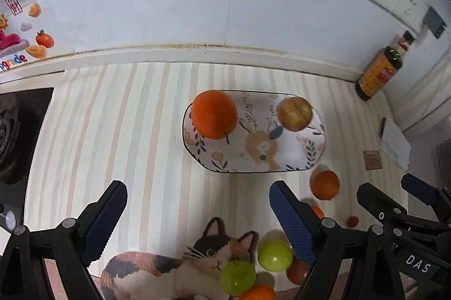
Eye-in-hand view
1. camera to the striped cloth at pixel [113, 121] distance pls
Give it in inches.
~14.5 in
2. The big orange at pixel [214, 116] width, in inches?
~2.8 in
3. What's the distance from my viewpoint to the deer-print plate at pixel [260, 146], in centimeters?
~33.9 cm
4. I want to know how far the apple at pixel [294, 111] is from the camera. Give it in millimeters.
~302 mm
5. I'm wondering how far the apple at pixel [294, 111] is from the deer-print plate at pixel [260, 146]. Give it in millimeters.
~87 mm
